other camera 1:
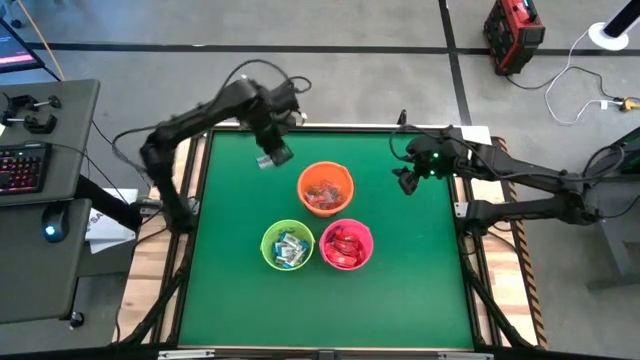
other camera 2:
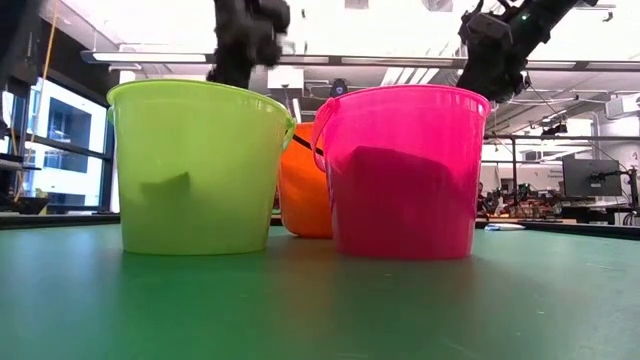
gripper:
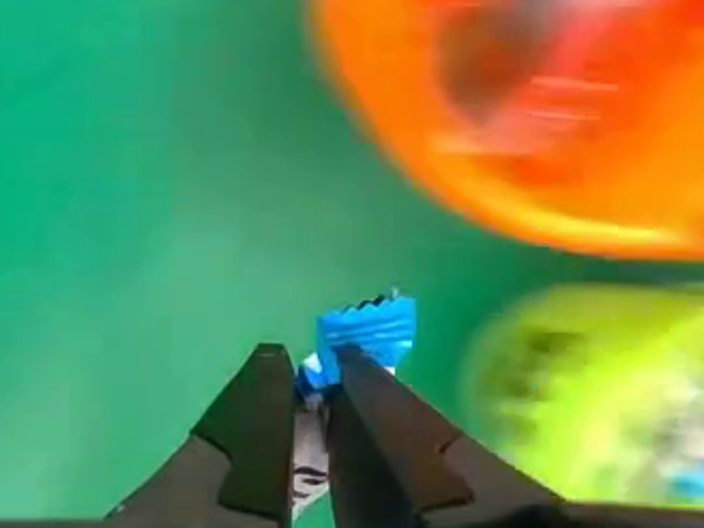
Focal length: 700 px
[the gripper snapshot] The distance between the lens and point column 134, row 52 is 11.1in.
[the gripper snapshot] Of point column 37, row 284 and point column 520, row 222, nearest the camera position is point column 520, row 222.
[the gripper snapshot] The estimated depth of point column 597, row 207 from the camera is 8.5in.
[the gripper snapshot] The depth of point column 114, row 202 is 11.5in.
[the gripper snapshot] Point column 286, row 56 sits 11.9in from the camera.
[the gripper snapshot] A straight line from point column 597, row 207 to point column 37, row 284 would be 8.8in long.
